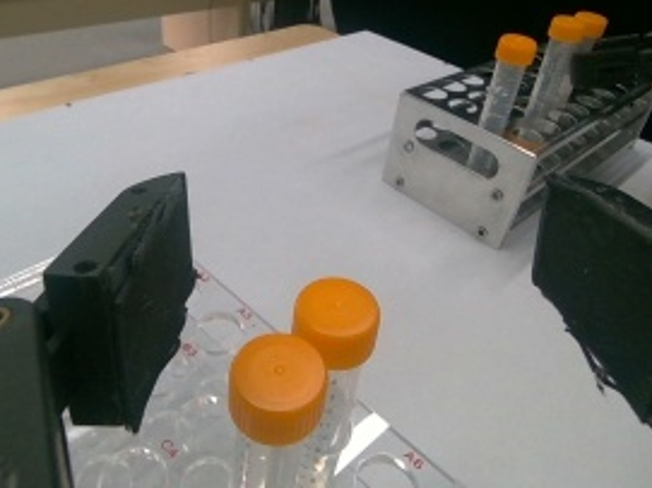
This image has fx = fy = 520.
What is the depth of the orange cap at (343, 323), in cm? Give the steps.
Physical span ≈ 2.1 cm
Endpoints: (306, 287), (371, 351)
Span in pixels = √((371 - 306)² + (351 - 287)²) = 91 px
Depth = focal length × physical span / span in pixels = 520 × 2.1 / 91 = 12.0 cm
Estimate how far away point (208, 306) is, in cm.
19.1
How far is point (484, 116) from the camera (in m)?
0.324
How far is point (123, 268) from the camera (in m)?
0.069
